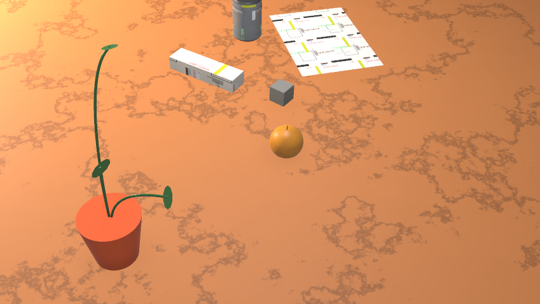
Comparing how far point (x=122, y=219) and the block at (x=281, y=92) are from the camera, the farther is the block at (x=281, y=92).
The z-distance from the camera to the box at (x=207, y=70) is 1.36 metres.
The camera is separated from point (x=84, y=136) by 1.23 metres.
The can at (x=247, y=15) has a depth from the camera of 1.47 metres.
In terms of distance to the camera, between point (x=96, y=29) and point (x=118, y=198) the larger belongs to point (x=96, y=29).
The camera depth at point (x=304, y=220) is 1.08 metres.
Point (x=324, y=69) lies at roughly 1.44 metres from the camera.
The distance from the camera to point (x=9, y=100) is 1.32 metres.
